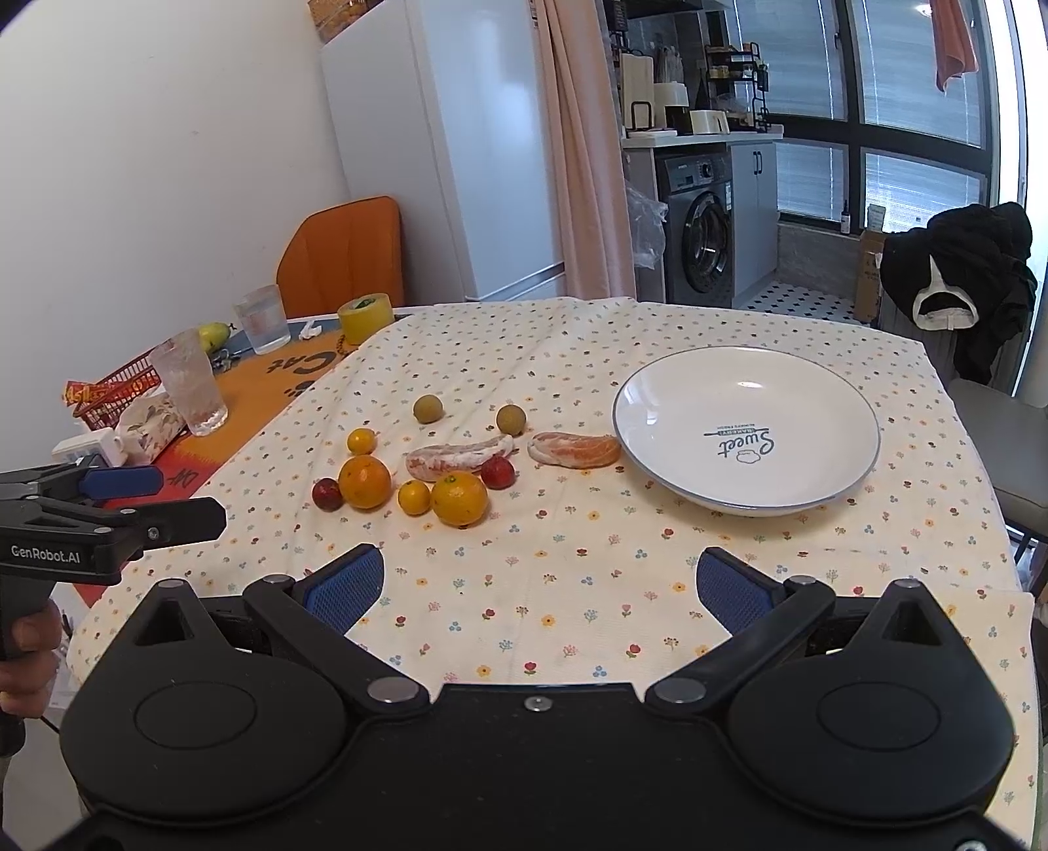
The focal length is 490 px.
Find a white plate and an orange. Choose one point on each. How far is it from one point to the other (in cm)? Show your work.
White plate: pixel (754, 433), depth ≈ 36.3 cm
Orange: pixel (365, 483), depth ≈ 35.3 cm
Gap across the image ≈ 30.5 cm
Depth gap = 36.3 - 35.3 = 1.0 cm
Total distance = √(gap across the image² + depth gap²) = √(30.5² + 1.0²) = 30.5 cm
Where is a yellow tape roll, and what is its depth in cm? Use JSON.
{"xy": [369, 314], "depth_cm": 64.8}
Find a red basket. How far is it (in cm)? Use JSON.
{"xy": [136, 376], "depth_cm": 55.4}
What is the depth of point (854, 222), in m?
2.085
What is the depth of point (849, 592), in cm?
22.8
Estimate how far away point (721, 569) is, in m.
0.112
